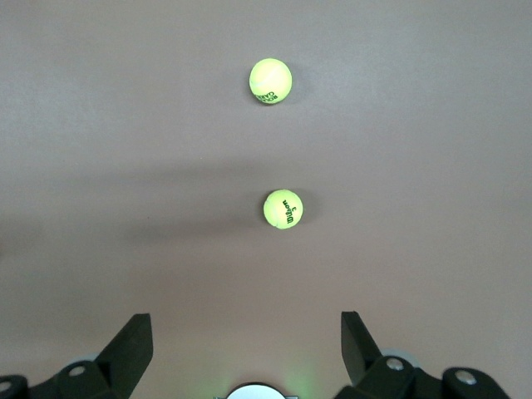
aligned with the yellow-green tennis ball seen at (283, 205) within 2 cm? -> no
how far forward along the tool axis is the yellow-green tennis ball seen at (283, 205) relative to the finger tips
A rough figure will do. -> 38 cm
